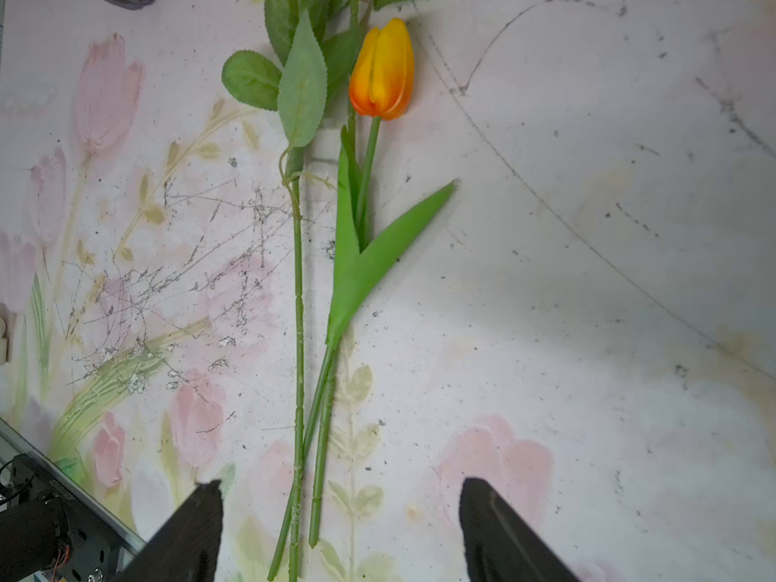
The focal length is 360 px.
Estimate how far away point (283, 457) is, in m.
0.252
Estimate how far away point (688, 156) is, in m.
0.153
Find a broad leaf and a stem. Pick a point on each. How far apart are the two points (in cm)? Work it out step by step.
Broad leaf: at (252, 75), depth: about 22.9 cm
Stem: at (329, 387), depth: about 22.9 cm
Offset in the image plane: about 19.3 cm
Depth offset = 22.9 - 22.9 = 0.0 cm
Distance = sqrt(offset in the image plane^2 + depth offset^2) = sqrt(19.3^2 + 0.0^2) = 19.3 cm
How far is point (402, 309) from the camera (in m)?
0.212
